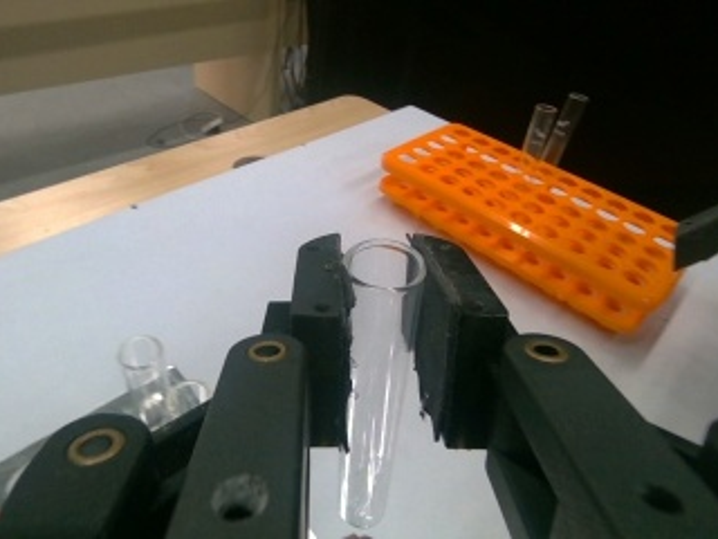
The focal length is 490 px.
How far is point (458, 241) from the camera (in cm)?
41.8
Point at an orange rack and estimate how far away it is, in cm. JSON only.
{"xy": [584, 241], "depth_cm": 35.9}
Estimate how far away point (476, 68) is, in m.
1.150
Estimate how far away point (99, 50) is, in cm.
138.2
